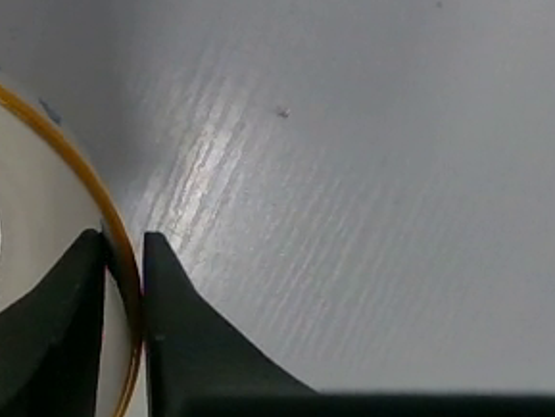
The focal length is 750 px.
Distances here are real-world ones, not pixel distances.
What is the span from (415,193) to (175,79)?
0.231ft

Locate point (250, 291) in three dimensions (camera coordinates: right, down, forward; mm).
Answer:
(-8, 22, 202)

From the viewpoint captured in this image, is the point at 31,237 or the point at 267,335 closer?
the point at 31,237

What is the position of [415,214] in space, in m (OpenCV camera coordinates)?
(0.035, 0.001, 0.205)

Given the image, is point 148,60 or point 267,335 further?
point 267,335

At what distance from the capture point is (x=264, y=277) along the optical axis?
202 mm

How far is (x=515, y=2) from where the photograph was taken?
0.189 metres

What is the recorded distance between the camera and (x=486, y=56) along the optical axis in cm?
19.2

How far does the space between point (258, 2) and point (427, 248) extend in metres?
0.082

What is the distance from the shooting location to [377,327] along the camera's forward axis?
0.711 feet

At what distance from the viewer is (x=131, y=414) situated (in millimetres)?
209

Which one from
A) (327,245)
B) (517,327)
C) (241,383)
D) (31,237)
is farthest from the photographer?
(517,327)

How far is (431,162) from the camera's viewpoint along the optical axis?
0.200m

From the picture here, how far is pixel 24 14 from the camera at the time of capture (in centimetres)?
16.0

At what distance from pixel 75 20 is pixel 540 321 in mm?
154

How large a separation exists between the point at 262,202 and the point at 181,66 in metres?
0.041

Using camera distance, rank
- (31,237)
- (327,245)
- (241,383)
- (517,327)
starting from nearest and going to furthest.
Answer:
(241,383), (31,237), (327,245), (517,327)

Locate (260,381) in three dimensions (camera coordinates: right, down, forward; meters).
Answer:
(-0.002, 0.018, 0.079)

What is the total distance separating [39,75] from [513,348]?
15.4 cm

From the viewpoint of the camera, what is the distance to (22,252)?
0.172 metres

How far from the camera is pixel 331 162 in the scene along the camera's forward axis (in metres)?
0.193

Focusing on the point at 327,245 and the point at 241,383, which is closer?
the point at 241,383

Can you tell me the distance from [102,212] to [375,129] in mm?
72
